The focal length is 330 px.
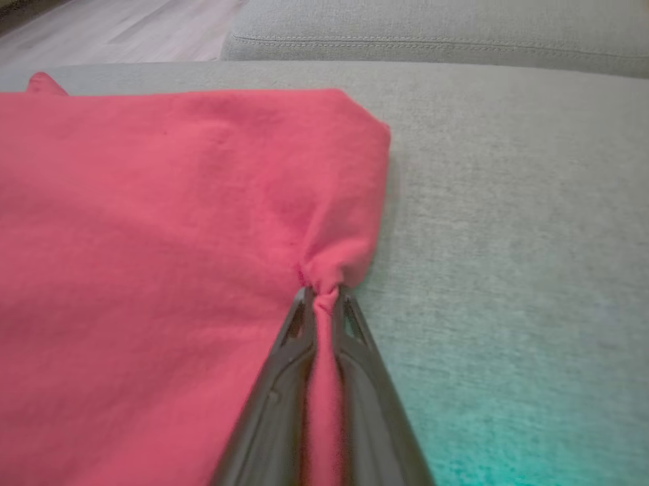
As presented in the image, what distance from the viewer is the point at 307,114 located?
0.421 feet

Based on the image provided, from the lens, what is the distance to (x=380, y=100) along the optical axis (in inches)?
7.57

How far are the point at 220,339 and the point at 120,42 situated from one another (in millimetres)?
1766

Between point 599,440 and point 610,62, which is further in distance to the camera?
point 610,62

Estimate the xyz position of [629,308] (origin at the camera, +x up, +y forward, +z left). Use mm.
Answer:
(-20, 98, -93)

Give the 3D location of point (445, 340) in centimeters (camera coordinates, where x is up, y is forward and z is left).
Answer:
(-2.8, 9.4, -3.5)

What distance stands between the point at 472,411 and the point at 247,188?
0.10 m

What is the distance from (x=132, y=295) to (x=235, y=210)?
0.138 ft

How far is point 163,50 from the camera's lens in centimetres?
129.4

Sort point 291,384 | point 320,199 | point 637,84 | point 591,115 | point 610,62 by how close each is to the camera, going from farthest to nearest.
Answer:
point 610,62
point 637,84
point 591,115
point 320,199
point 291,384

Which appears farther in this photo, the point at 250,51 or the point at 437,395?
the point at 250,51

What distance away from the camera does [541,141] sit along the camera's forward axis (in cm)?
15.7

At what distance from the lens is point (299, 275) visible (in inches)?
4.03

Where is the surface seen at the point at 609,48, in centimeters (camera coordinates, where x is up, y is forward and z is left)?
(19.8, 34.1, -28.8)

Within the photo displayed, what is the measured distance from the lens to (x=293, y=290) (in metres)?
0.10

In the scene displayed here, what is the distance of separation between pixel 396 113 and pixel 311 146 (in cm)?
8.0

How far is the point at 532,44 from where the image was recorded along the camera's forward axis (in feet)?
1.15

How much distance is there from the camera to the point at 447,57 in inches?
14.49

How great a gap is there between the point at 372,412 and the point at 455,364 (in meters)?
0.04

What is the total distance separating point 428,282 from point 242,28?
44.2cm

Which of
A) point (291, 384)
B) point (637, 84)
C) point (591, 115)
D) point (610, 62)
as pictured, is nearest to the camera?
point (291, 384)

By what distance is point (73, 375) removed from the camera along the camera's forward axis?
80 millimetres
